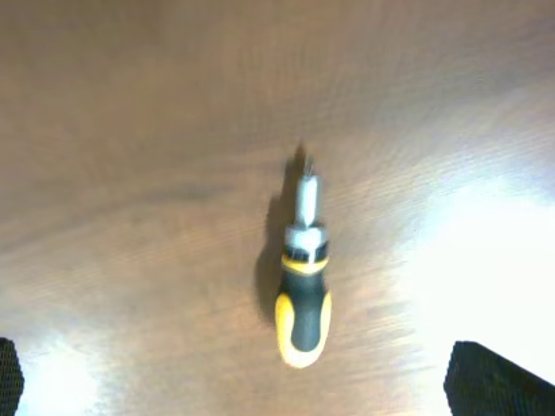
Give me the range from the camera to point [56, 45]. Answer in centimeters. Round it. Maybe 22 centimeters.
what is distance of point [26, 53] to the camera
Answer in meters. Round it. 0.22 meters.
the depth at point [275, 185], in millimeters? 247 millimeters.
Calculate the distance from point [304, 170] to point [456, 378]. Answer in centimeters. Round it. Roughly 16 centimeters.
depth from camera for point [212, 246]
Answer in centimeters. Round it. 26 centimeters, roughly.
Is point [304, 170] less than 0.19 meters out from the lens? No.
